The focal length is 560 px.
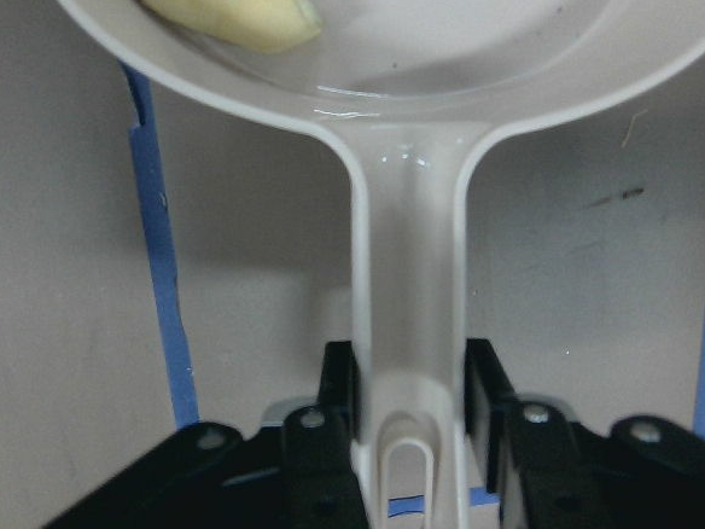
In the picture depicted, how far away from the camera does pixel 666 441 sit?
0.324ft

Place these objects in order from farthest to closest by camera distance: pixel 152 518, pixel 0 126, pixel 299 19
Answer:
pixel 0 126
pixel 299 19
pixel 152 518

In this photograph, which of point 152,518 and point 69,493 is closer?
point 152,518

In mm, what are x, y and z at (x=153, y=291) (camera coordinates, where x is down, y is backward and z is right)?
(11, -218, -77)

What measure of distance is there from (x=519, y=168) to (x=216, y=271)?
12.9 centimetres

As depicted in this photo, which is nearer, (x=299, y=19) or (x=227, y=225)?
(x=299, y=19)

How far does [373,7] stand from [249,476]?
0.150 meters

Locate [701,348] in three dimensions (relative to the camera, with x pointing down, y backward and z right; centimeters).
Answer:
(3.8, -24.9, 15.8)

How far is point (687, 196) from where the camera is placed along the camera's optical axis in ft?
0.779

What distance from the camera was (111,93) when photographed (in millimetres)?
205

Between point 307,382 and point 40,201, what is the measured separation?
123 millimetres

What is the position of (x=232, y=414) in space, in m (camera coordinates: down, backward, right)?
(0.061, -0.229, -0.049)

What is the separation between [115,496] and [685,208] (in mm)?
243

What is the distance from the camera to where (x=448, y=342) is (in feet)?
0.477

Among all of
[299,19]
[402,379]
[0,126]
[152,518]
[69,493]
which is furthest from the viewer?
[69,493]

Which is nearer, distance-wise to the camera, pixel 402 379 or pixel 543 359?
pixel 402 379

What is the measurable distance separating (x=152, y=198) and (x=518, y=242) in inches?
5.78

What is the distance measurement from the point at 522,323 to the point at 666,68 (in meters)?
0.126

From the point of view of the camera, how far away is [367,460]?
143mm

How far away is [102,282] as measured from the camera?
0.215 metres

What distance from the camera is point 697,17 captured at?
14.0 cm

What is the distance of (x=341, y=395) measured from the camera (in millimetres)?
122

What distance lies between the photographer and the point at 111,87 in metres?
0.205
